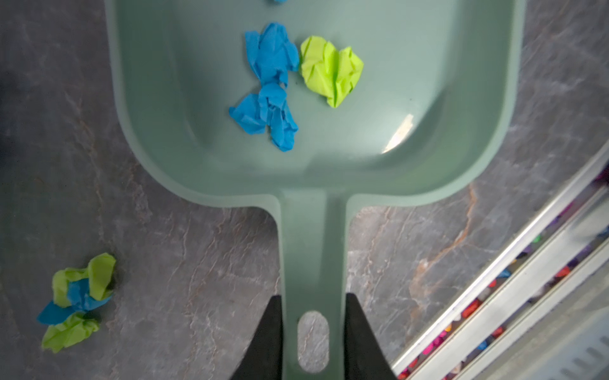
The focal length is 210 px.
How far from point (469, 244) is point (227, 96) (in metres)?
0.153

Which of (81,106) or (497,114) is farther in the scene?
(81,106)

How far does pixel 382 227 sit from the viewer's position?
0.397 ft

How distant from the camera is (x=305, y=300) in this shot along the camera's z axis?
8.4cm

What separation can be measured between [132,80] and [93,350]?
0.176 m

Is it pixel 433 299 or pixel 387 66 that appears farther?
pixel 433 299

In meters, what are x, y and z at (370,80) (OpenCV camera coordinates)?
(0.030, -0.048, 0.103)

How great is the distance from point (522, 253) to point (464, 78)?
0.359ft

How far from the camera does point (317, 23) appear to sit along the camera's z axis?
9.8 centimetres

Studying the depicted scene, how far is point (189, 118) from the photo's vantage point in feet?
0.340

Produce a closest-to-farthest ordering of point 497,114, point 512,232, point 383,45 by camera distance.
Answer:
point 497,114, point 383,45, point 512,232

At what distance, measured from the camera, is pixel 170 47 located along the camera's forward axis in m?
0.097

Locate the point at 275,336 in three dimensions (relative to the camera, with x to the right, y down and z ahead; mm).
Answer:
(-10, 44, 68)

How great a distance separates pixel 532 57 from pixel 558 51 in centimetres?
1.1

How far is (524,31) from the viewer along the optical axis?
95 mm

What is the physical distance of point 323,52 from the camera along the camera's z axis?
95 millimetres

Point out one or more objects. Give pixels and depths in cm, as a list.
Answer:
- pale green dustpan (428, 98): 10.4 cm

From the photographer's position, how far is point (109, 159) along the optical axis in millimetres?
109
